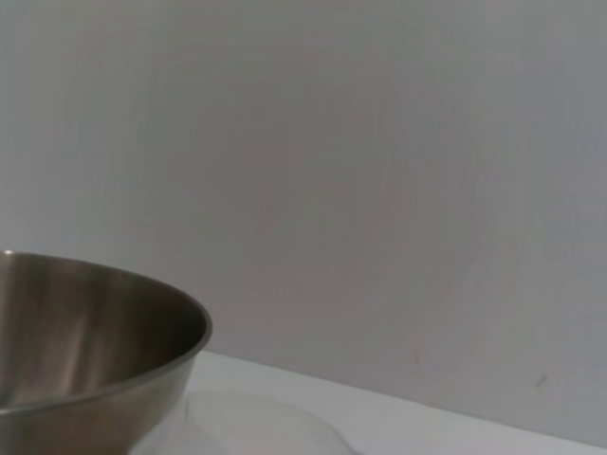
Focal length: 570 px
> What is the distance between the camera and the surface at x=15, y=245?
51.1 cm
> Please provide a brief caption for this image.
Metal bowl before a plain grey backdrop
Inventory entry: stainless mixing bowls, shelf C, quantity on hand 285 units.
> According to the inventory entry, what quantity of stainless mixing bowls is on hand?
285 units
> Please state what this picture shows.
The picture shows part of a shiny metal bowl and a pale, rounded, translucent-looking object on a white surface in front of a plain grey wall.
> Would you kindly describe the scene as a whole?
A metallic bowl with a smooth rim enters the view from the lower left, and beside it at the bottom edge is a whitish, rounded object that is only partly visible. Both appear near a white surface that meets a plain greyish upright backdrop. The backdrop fills most of the view and bears a few faint marks.
> At what distance from the camera does the wall at x=379, y=189 appear?
40.7 cm
